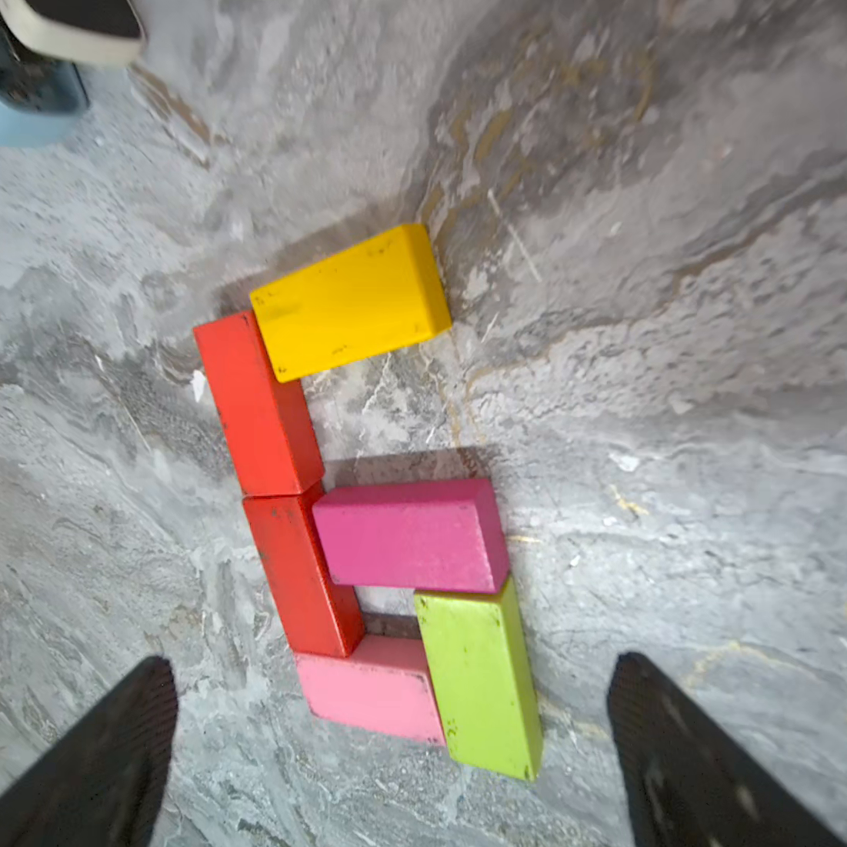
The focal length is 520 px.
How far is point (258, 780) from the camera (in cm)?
26.6
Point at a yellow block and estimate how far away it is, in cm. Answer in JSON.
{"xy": [361, 305], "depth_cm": 14.6}
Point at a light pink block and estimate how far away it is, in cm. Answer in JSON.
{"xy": [372, 689], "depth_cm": 18.8}
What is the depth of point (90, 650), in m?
0.315
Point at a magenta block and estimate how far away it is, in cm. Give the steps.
Location: (413, 535)
Opposite edges: (407, 484), (414, 588)
Apparent size = sqrt((414 - 407)^2 + (588 - 484)^2) = 104 px
Actual size: about 3.1 cm
Distance = focal length * actual size / apparent size = 520 * 3.1 / 104 = 15.5 cm
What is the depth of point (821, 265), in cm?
10.9
